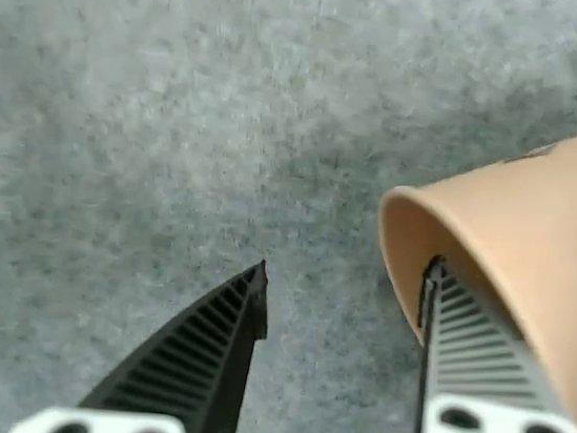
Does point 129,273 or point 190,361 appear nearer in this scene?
point 190,361

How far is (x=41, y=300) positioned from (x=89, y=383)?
0.118 feet

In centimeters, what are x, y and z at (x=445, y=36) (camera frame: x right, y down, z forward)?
(5.4, -6.3, 16.4)

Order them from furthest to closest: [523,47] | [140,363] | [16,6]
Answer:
[16,6] → [523,47] → [140,363]

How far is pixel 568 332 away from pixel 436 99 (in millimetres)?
97

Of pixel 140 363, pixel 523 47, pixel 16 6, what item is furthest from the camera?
pixel 16 6

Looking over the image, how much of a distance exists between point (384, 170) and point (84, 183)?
11.1cm

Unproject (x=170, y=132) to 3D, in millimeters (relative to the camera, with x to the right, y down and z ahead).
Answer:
(-44, -31, 178)

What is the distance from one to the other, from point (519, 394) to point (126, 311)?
0.447 ft

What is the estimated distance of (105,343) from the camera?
6.93 inches

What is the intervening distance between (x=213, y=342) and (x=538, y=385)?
0.062 meters

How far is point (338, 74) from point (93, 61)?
9.5 centimetres

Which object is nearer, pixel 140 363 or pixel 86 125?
pixel 140 363

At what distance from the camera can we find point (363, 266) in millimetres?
164

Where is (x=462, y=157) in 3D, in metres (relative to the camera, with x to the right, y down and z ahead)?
(0.060, -0.020, 0.162)

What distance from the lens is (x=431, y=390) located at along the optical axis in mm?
82

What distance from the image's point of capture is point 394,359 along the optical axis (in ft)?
0.527

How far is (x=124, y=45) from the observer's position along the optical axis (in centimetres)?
18.3

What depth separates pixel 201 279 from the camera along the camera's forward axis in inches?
6.75

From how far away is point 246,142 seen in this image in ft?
0.571

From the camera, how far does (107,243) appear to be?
17.7 centimetres

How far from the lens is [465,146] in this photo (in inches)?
6.38
